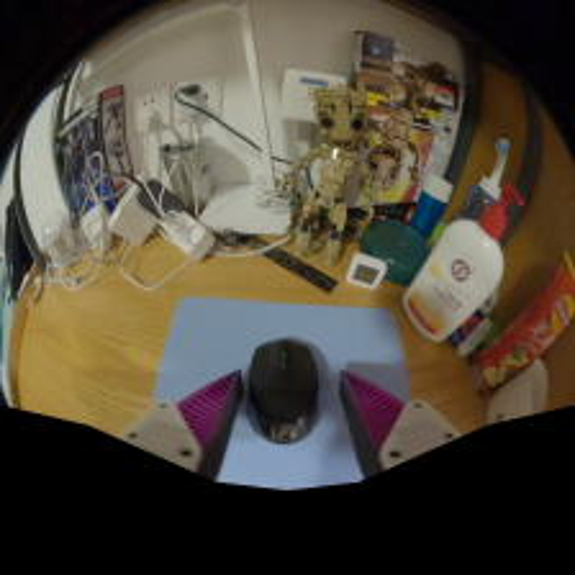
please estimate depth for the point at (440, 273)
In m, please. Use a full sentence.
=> The point at (440, 273) is at a depth of 0.192m.
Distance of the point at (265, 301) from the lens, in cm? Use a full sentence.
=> The point at (265, 301) has a depth from the camera of 26.0cm.
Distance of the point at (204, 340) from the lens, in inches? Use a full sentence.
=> The distance between the lens and the point at (204, 340) is 8.8in.
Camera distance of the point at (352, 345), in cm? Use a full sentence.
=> The depth of the point at (352, 345) is 22.9cm.
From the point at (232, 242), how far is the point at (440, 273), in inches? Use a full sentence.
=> The 3D distance between the point at (232, 242) and the point at (440, 273) comes to 10.3in.
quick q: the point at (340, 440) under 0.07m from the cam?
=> No
